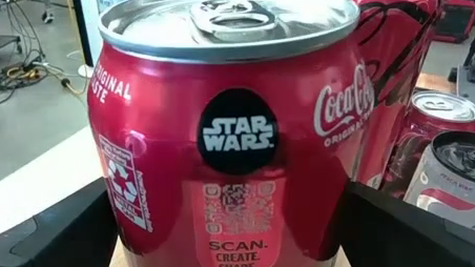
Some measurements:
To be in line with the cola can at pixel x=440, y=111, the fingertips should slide 0.212 m to the right.
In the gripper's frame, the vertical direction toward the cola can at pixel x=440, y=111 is down.
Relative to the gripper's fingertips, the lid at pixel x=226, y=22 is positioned 0.004 m to the left, 0.052 m up and 0.025 m back.
